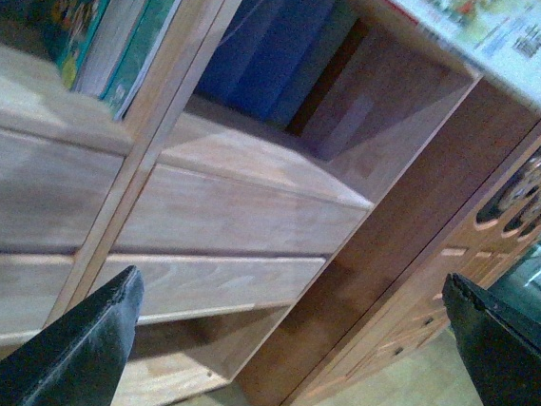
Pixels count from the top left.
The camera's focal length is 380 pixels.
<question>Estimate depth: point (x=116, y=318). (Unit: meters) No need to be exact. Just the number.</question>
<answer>0.08</answer>
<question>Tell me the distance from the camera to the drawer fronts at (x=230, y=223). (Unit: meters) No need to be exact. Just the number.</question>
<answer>0.58</answer>
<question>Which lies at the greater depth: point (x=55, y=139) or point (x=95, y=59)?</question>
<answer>point (x=95, y=59)</answer>
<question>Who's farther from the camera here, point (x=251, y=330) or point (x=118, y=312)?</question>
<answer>point (x=251, y=330)</answer>
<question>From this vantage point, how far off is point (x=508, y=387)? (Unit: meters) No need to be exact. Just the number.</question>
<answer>0.08</answer>
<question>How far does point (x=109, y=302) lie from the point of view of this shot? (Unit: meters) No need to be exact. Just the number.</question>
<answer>0.08</answer>
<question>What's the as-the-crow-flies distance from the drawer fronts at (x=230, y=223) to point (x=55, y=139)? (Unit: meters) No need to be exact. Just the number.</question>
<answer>0.29</answer>
